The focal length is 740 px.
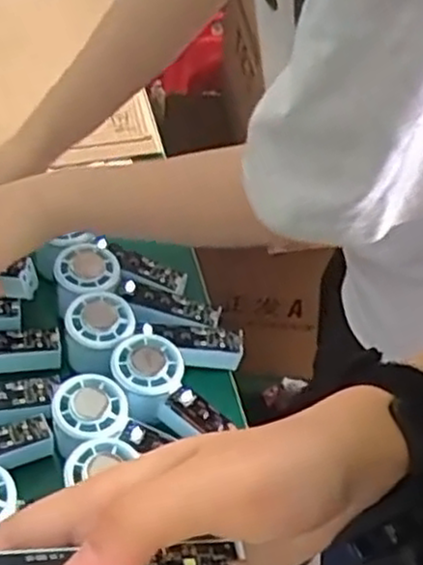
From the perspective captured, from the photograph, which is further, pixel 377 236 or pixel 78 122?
pixel 78 122

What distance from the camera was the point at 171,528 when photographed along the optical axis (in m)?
0.202

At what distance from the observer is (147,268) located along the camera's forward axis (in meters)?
0.678

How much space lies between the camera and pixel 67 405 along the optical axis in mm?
547

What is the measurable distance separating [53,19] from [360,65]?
2.380ft

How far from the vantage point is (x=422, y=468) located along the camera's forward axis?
0.921 feet

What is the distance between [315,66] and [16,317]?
1.114ft

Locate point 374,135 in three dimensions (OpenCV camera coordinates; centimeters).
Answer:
(8.4, -7.5, 41.8)

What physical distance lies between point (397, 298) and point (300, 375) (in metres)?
0.774

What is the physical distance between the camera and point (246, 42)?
1.213 m

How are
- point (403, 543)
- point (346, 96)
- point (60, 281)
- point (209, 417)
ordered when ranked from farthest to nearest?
point (60, 281) > point (209, 417) > point (346, 96) > point (403, 543)

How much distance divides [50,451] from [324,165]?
30.2 cm

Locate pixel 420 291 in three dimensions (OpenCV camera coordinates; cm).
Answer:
(17.3, 1.0, 64.9)

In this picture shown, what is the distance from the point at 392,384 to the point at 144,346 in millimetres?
324

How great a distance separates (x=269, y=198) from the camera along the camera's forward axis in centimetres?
45.7

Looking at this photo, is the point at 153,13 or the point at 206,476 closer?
the point at 206,476

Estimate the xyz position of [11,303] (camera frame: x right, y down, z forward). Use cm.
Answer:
(-17.6, 1.9, 63.8)

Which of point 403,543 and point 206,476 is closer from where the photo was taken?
point 206,476

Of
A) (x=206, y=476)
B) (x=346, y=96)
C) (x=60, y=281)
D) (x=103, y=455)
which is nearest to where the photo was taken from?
(x=206, y=476)

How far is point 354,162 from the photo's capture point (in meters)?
0.429

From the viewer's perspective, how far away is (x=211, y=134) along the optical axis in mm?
1353

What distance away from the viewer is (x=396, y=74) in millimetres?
400

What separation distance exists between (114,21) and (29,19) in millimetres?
373
